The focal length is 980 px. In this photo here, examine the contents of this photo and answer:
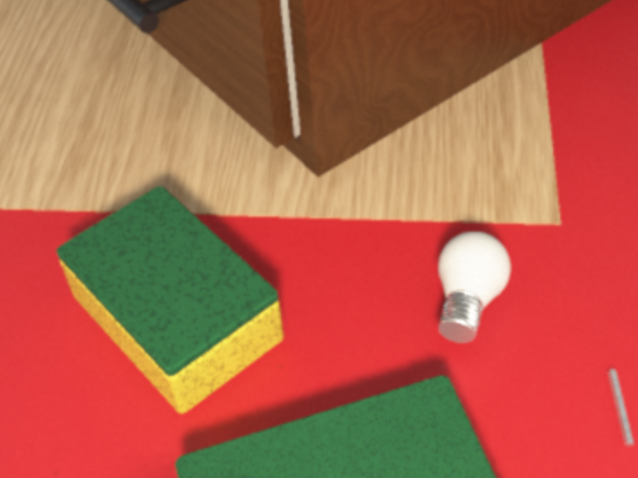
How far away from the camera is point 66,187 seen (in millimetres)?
516

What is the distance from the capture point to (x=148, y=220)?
17.77 inches

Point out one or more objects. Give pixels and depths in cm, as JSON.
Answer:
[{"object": "bulb", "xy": [470, 281], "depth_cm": 43.0}]

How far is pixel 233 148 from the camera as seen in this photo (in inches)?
20.79

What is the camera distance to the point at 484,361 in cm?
43.4

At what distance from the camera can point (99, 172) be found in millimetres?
522

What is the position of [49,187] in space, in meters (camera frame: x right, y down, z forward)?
(-0.140, -0.027, 0.516)

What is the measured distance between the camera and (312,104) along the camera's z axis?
47.2 cm

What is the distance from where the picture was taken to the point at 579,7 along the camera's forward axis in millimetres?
575

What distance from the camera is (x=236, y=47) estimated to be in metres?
0.480
